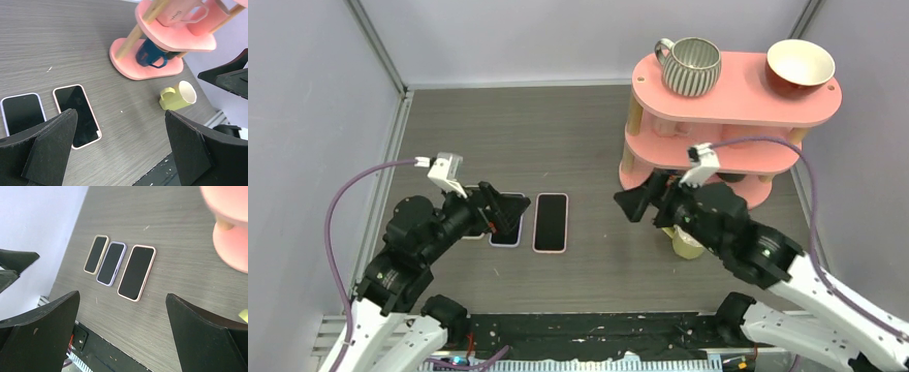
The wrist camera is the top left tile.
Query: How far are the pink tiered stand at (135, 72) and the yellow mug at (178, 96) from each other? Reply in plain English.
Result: Estimated: 16.6 centimeters.
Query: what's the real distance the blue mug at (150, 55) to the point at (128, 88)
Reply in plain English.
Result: Roughly 13.3 centimeters in a straight line.
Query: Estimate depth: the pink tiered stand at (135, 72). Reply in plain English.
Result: 54.0 centimeters or so.
